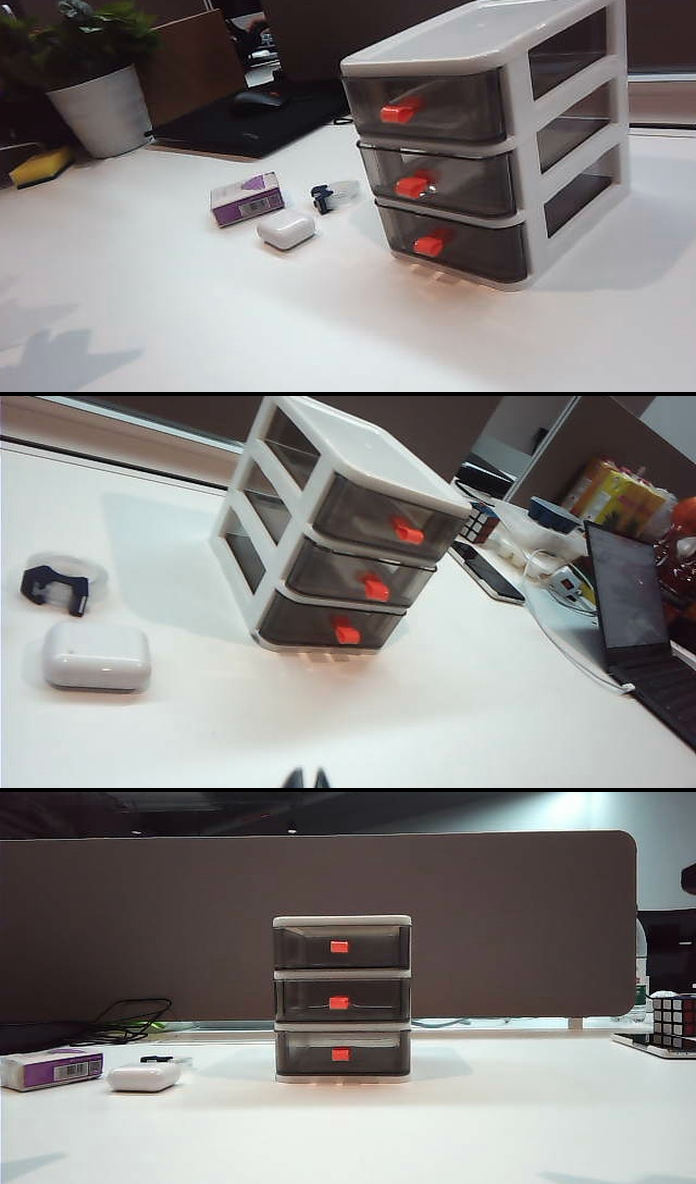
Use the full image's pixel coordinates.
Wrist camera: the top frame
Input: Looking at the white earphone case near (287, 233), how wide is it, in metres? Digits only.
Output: 0.048
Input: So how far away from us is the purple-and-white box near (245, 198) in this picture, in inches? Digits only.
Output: 22.9
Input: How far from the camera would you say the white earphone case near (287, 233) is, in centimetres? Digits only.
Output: 50.1
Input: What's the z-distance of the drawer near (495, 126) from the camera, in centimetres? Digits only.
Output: 31.4
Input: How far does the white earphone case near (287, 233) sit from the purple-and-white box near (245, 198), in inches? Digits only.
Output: 4.2
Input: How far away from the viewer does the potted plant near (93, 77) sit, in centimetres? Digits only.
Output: 96.7
